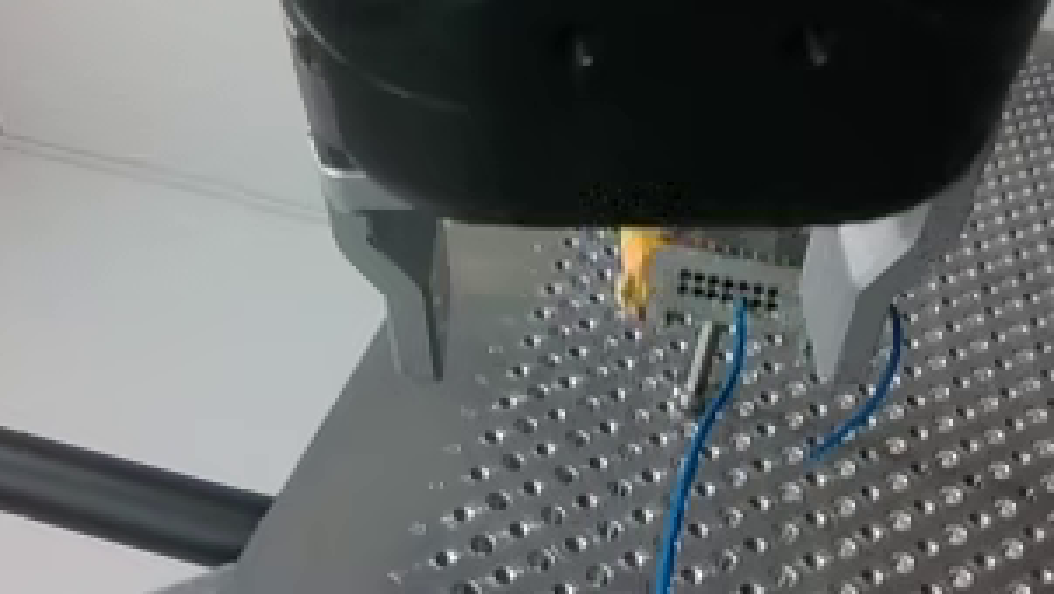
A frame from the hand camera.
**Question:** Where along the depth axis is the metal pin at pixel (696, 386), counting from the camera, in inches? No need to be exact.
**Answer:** 16 inches.

